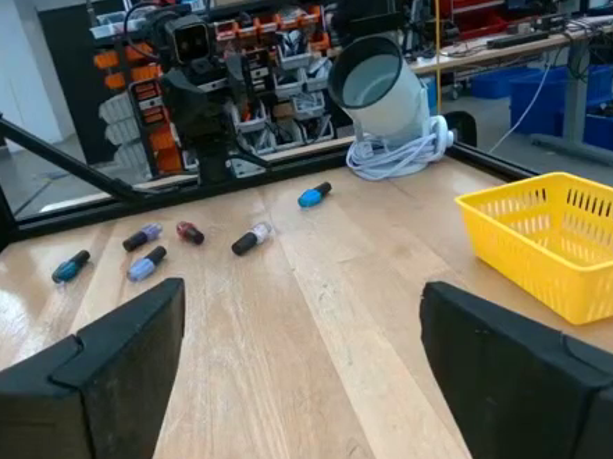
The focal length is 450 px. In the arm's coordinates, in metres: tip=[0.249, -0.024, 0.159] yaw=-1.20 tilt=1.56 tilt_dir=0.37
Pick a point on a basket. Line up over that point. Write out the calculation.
Basket: at (591, 245)
Spot straight below the gripper: below the picture
Gap right in the picture ≈ 0.261 m
Gap up in the picture ≈ 0.262 m
Picture right, in the arm's axes = (cos(yaw), sin(yaw)) = (cos(-1.20), sin(-1.20)) = (0.362, -0.932)
Picture up, in the arm's axes = (-sin(yaw), cos(yaw)) = (0.932, 0.362)
Move = gap right × picture right + gap up × picture up = 0.261 × (0.362, -0.932) + 0.262 × (0.932, 0.362) = (0.339, -0.148) m
Goal = tip + move = (0.249, -0.024) + (0.339, -0.148) = (0.588, -0.172) m
Length of the move = √(0.339² + (-0.148)²) = 0.370 m
Lined up before moving (within 0.02 m)? 0.370 ≥ 0.02, so no
